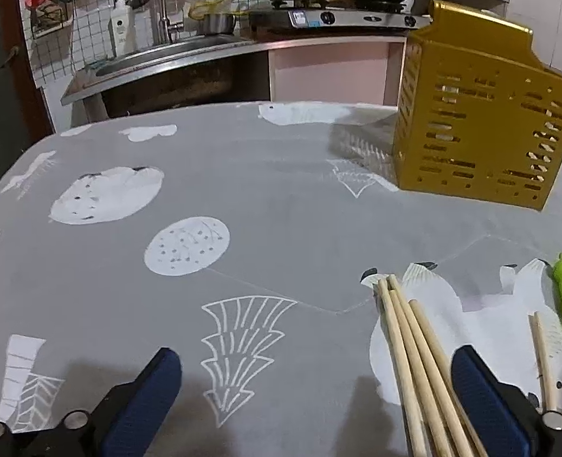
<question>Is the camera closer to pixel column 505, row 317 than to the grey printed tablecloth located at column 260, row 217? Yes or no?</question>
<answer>yes</answer>
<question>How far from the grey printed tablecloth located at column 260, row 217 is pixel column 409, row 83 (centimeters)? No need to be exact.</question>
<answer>roughly 16 cm</answer>
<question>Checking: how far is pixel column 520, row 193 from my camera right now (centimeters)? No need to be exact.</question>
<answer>roughly 25 cm</answer>
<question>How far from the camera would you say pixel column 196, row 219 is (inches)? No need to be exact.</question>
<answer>roughly 10 in</answer>
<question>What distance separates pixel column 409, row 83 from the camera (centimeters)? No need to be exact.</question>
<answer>roughly 24 cm</answer>
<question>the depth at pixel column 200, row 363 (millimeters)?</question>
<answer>roughly 159 mm</answer>
